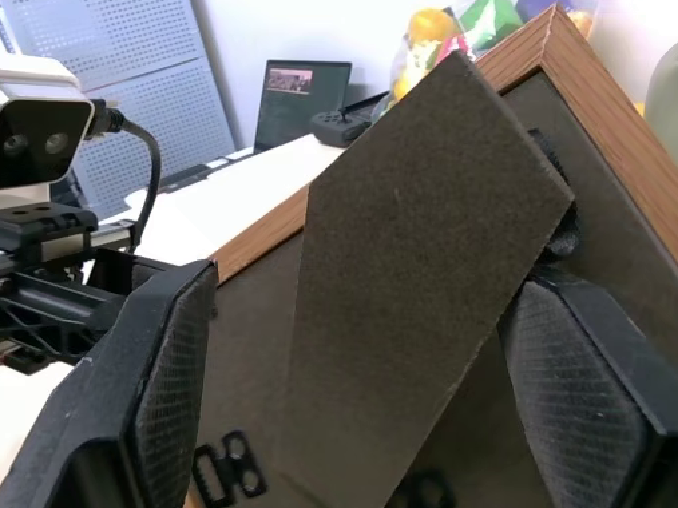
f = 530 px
Question: how far away is point [456, 159] from the camera in this shot
Answer: about 9.8 centimeters

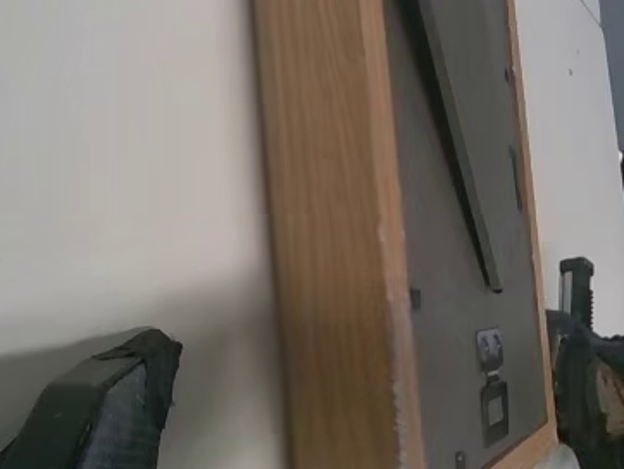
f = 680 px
Question: how far away is point [85, 454] from the camera in this shot
Answer: about 6.6 centimeters

